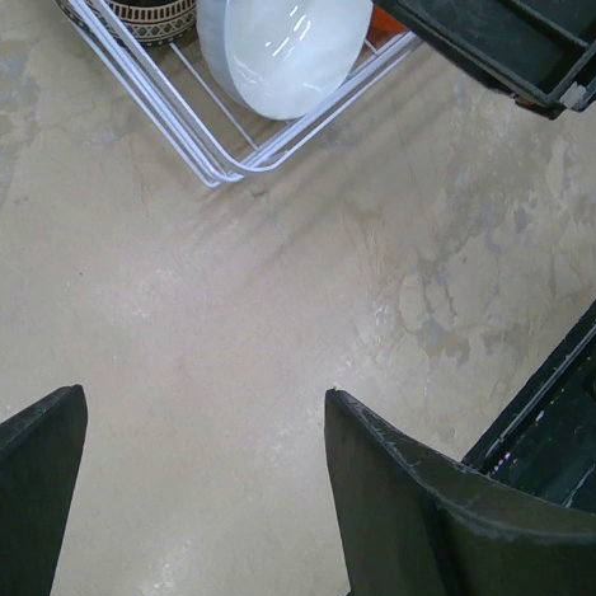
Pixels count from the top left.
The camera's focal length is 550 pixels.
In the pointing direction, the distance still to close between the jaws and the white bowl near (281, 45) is 25.9cm.
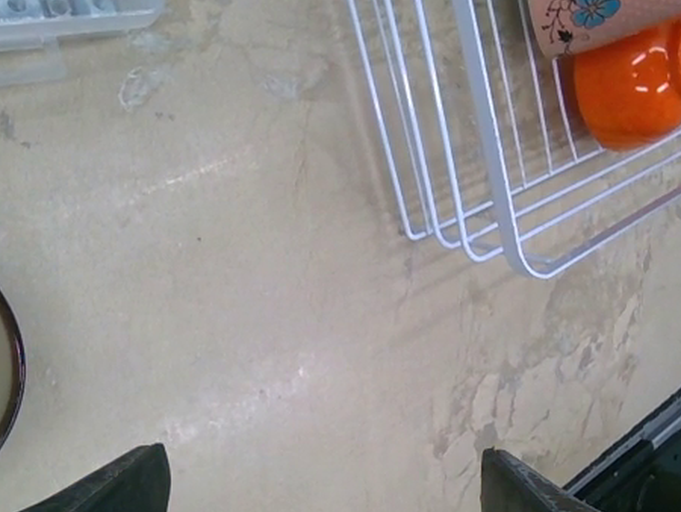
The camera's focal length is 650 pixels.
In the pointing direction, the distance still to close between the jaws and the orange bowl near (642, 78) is 34.0cm.
